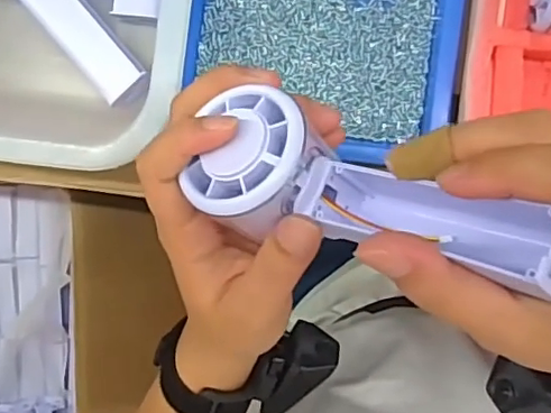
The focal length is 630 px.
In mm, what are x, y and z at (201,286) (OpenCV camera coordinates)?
(-33, 36, 285)

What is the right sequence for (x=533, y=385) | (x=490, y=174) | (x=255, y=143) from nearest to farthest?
(x=490, y=174) → (x=255, y=143) → (x=533, y=385)

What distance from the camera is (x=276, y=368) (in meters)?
0.368

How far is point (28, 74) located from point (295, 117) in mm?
268

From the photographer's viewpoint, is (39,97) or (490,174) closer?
(490,174)

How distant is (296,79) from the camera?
39.3 cm

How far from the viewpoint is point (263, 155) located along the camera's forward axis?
0.244 m

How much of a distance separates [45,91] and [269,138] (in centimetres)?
25.5

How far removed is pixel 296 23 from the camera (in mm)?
394

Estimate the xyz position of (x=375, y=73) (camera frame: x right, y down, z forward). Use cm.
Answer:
(6.2, -8.3, 39.1)

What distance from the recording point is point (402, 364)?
0.421 m

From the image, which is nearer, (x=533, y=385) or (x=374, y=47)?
(x=533, y=385)

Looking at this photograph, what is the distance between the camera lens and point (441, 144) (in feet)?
0.698

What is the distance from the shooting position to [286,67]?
1.291 feet

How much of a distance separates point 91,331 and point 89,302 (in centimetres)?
3.7

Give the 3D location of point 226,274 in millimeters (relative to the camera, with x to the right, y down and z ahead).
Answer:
(-22, 30, 280)

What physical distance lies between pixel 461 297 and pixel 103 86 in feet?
0.904

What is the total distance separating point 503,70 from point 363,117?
0.086 m

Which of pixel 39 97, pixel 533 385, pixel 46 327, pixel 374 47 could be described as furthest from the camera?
pixel 46 327

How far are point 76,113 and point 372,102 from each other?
20.8 cm

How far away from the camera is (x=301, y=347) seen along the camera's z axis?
0.365 metres

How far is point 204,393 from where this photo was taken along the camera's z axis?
1.123ft

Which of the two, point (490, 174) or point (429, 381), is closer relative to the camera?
point (490, 174)
